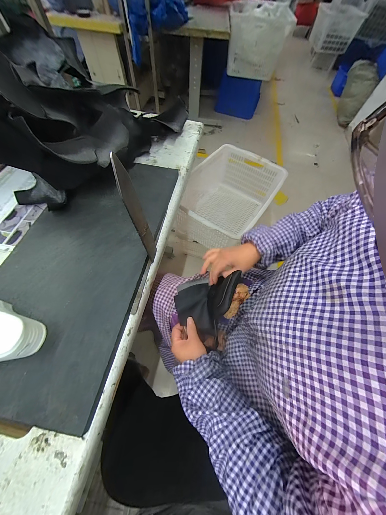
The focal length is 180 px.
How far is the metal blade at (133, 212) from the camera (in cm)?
30.7
